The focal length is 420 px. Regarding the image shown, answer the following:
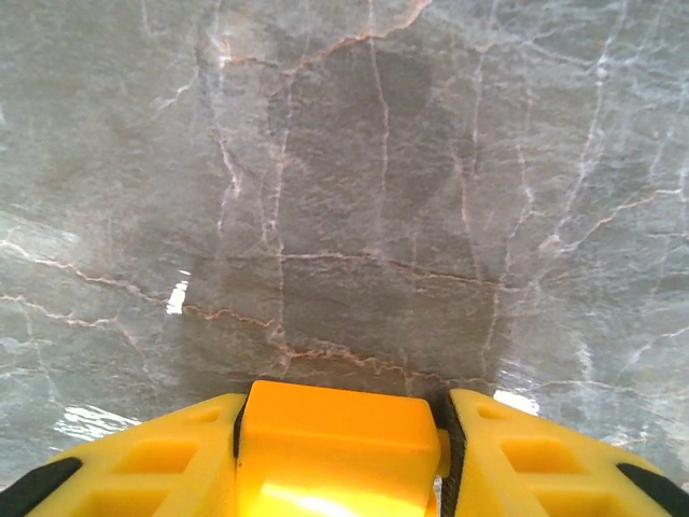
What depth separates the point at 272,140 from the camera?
0.245 ft

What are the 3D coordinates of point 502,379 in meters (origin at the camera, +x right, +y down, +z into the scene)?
(0.035, 0.026, 0.091)

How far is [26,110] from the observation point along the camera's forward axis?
7.3cm

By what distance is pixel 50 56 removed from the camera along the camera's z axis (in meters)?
0.070

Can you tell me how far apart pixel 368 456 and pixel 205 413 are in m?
0.032

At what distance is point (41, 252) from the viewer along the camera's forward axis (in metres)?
0.082

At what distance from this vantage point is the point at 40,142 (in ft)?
0.245

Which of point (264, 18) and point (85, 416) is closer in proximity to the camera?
point (264, 18)

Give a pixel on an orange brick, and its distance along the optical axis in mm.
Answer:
(335,457), 78 mm

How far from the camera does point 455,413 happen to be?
0.260 ft

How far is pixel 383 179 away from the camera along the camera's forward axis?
0.252 feet

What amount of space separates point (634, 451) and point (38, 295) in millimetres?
136

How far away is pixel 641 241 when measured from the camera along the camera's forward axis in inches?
3.18

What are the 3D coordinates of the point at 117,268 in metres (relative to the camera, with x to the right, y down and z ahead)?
(-0.044, 0.002, 0.083)

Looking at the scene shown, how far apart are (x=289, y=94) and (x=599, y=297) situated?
0.072 meters

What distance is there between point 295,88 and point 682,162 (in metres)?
0.070
